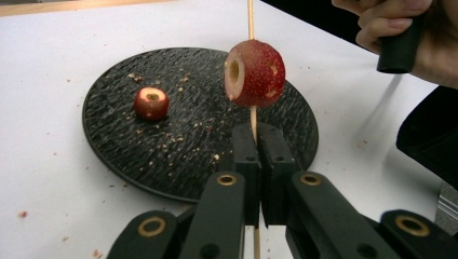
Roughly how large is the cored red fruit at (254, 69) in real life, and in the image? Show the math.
True size ≈ 2.4 cm
Endpoints: (254, 40), (254, 105)
Apparent size = 105 − 40 = 65 px
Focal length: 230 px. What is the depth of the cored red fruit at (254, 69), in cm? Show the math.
Distance from the camera = focal length × true size / apparent size = 230 × 2.4 / 65 = 8.5 cm
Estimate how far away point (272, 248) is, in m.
0.16
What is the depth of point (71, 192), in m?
0.16
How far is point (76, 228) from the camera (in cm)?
14.3
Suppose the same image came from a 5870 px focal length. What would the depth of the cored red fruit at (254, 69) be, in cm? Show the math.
Distance from the camera = focal length × true size / apparent size = 5870 × 2.4 / 65 = 216.7 cm
